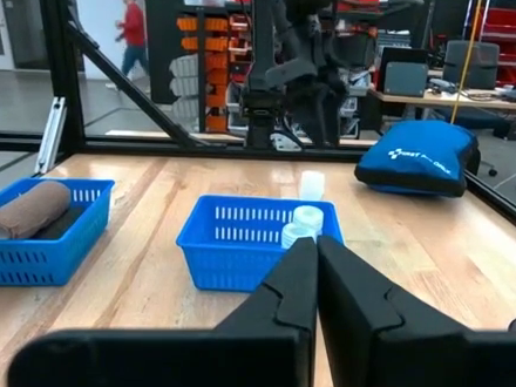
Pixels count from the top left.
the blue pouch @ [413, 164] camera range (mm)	574
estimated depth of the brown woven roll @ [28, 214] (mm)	356
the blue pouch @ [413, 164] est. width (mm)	163
